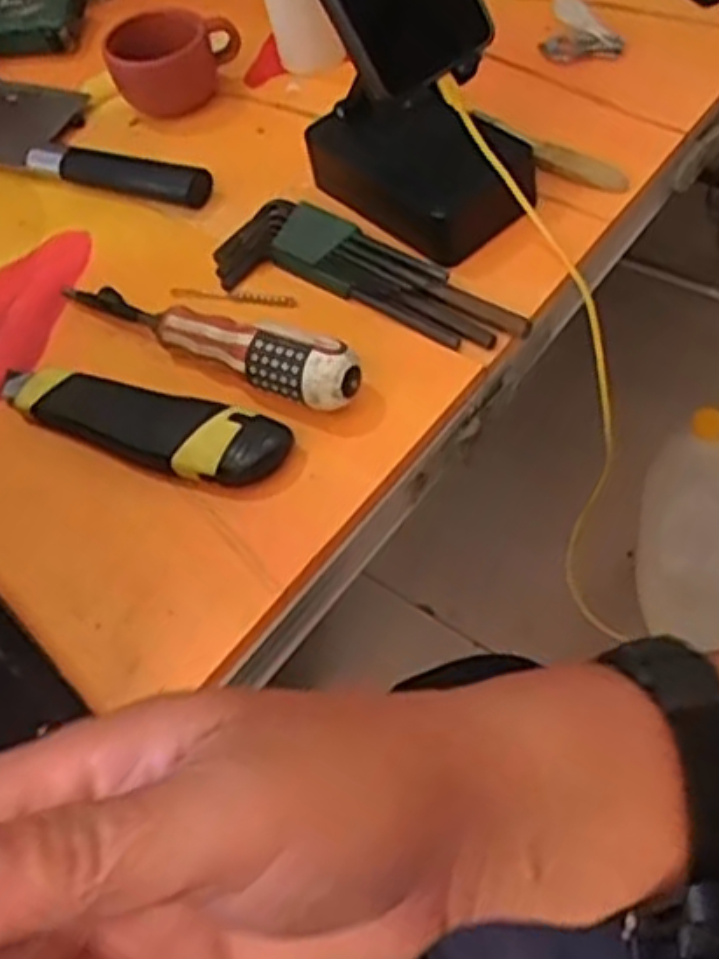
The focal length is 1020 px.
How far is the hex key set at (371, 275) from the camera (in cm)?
54.8
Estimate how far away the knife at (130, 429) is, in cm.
49.6
